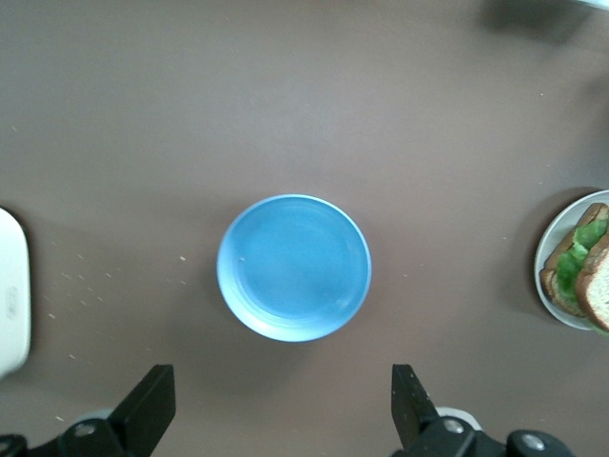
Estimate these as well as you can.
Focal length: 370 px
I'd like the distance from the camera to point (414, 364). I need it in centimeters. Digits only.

54.1

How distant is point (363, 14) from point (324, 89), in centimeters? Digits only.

10.1

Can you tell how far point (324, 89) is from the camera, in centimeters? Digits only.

46.4

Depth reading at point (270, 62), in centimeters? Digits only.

45.5

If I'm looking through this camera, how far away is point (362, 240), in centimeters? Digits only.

47.3

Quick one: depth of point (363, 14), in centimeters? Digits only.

45.0

